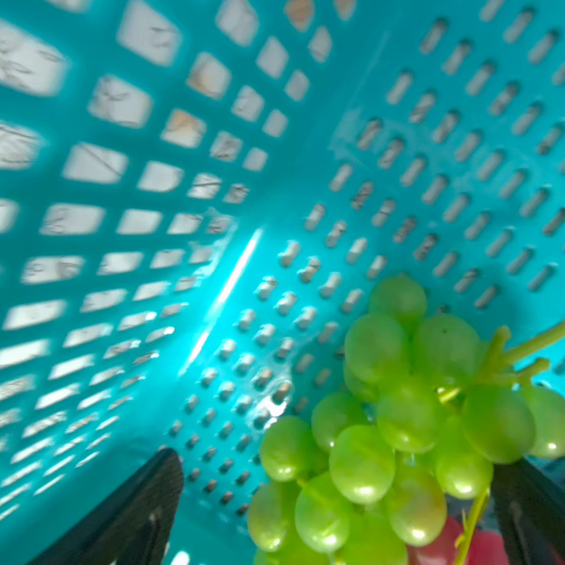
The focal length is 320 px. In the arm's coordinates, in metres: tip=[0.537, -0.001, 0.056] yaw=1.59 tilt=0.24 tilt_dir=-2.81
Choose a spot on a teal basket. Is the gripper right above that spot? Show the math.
Teal basket: at (205, 271)
Going straight down, the gripper lands at: (331, 453)
Error right in the picture ≈ -0.043 m
Error up in the picture ≈ 0.049 m
Picture right, in the arm's axes = (cos(yaw), sin(yaw)) = (cos(1.59), sin(1.59)) = (-0.019, 1.000)
Picture up, in the arm's axes = (-sin(yaw), cos(yaw)) = (-1.000, -0.019)
Move = error right × picture right + error up × picture up = -0.043 × (-0.019, 1.000) + 0.049 × (-1.000, -0.019) = (-0.048, -0.044) m
Target = tip + move = (0.537, -0.001) + (-0.048, -0.044) = (0.489, -0.045) m
Distance to move = √((-0.048)² + (-0.044)²) = 0.065 m
Lined up (within 0.02 m)? 0.065 ≥ 0.02, so no
